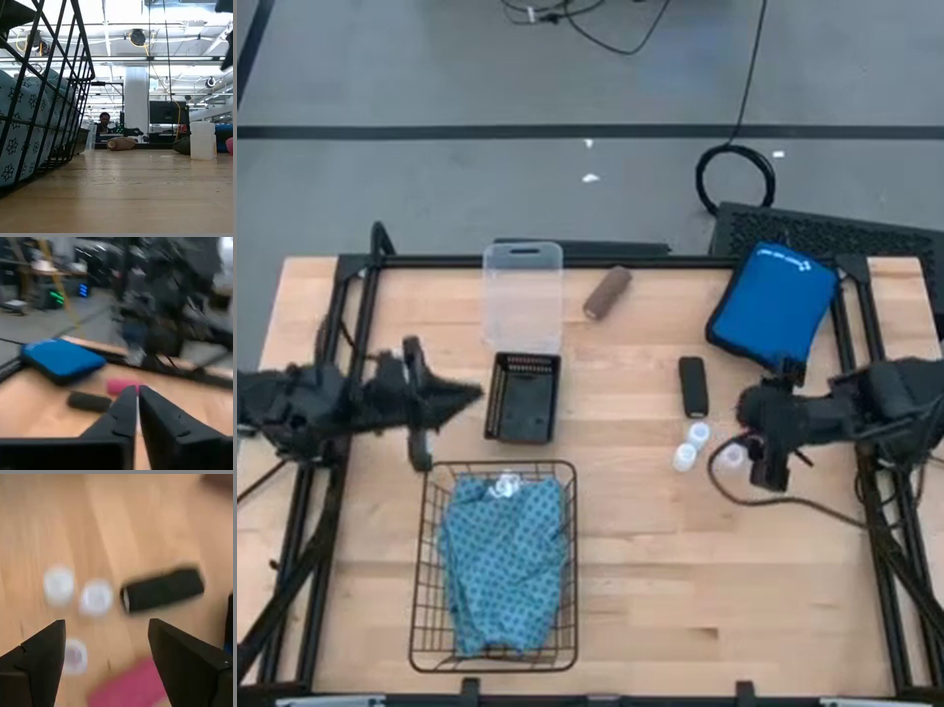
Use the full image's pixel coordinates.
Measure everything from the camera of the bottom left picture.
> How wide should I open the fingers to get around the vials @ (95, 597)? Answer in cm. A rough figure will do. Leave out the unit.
4
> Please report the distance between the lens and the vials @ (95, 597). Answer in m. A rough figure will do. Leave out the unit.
0.27
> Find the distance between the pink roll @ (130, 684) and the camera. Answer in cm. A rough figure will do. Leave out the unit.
24
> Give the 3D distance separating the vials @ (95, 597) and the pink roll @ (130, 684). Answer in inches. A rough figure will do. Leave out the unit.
4
